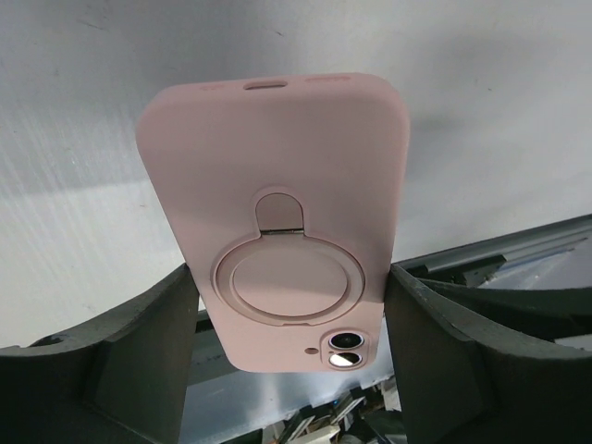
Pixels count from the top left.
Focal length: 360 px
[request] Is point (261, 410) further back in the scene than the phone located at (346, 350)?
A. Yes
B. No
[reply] A
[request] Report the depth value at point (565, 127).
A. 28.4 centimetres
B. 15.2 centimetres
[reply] A
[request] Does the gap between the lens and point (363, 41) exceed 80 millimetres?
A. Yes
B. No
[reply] A
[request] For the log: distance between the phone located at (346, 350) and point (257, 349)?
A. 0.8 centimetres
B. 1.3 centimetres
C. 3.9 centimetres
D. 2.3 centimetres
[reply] C
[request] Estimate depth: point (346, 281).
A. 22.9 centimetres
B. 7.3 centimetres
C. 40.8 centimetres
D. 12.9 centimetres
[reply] D
